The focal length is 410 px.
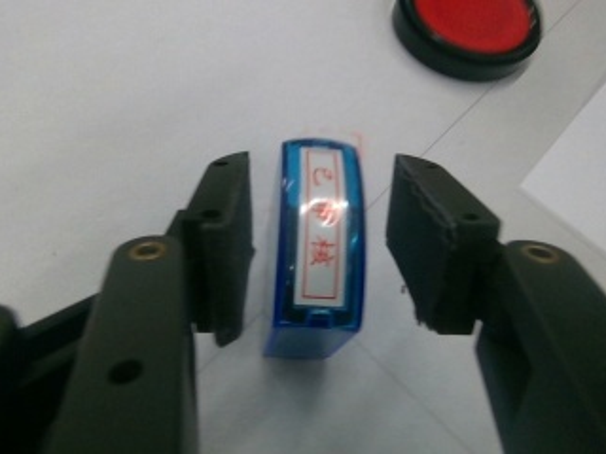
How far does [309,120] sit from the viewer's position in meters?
0.170

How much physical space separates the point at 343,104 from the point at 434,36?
0.168 ft

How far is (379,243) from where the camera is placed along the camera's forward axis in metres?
0.152

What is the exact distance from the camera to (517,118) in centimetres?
18.2

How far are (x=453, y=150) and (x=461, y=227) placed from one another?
10.4 centimetres

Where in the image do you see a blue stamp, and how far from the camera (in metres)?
(319, 246), 0.100 metres

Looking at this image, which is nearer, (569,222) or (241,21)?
(569,222)

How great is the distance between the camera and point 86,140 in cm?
15.5

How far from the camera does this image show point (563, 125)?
0.603ft

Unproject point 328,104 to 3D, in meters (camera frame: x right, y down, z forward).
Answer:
(0.011, -0.052, 0.174)

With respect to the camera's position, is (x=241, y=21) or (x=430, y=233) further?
(x=241, y=21)

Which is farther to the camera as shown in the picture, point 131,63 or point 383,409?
point 131,63

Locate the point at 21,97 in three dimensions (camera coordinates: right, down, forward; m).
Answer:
(-0.111, -0.051, 0.159)

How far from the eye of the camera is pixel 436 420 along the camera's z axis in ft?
0.426

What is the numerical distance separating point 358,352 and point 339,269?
1.86 inches

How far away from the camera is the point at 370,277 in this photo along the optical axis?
0.146 m

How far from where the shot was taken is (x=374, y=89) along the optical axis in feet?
0.590

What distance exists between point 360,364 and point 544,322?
8.1 centimetres
